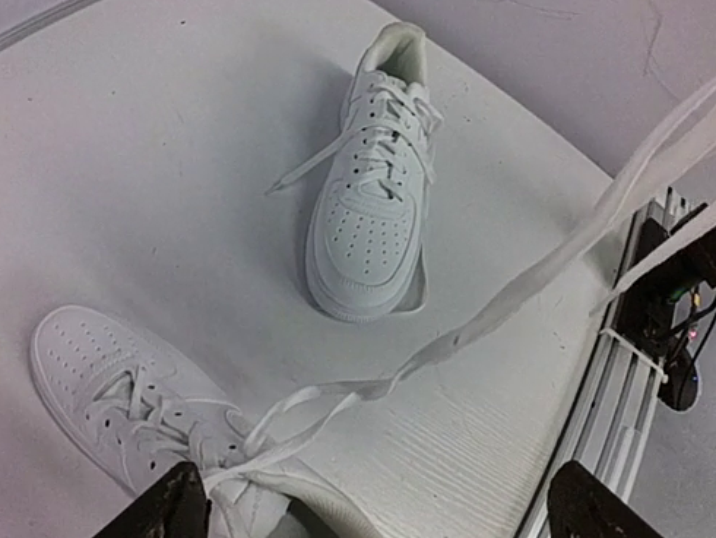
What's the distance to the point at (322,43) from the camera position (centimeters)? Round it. 57 cm.
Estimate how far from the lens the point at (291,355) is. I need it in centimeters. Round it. 38 cm.
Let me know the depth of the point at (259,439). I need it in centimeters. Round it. 26 cm.
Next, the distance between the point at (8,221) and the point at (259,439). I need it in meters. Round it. 0.29 m.
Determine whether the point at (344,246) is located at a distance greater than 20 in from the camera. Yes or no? No.
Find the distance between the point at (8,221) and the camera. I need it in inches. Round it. 14 in.
